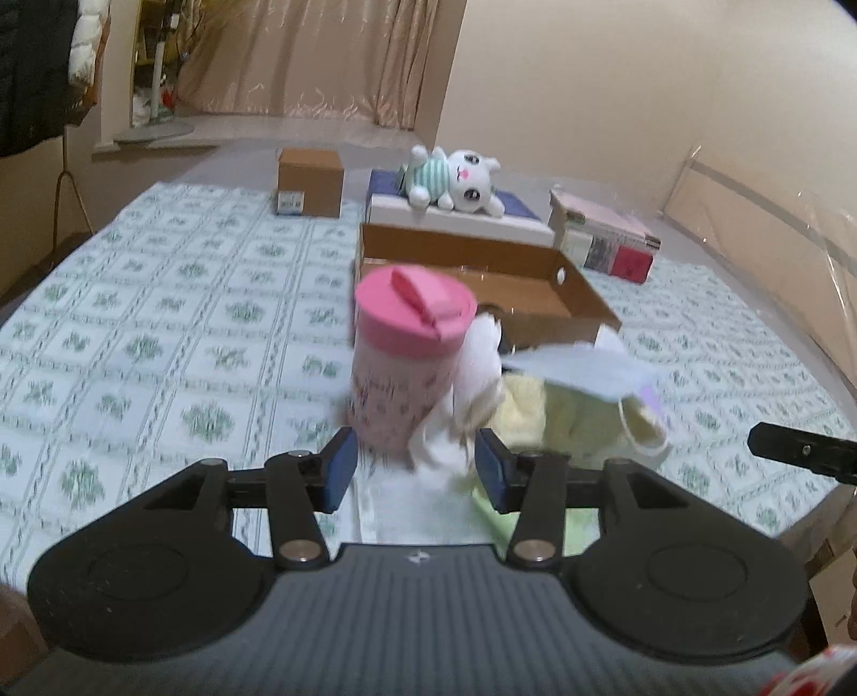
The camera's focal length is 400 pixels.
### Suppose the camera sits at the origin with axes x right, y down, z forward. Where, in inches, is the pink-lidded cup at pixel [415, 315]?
(-0.1, -0.7, 10.9)

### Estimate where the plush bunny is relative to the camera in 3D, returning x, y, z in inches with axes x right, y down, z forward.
(2.7, -11.1, 26.7)

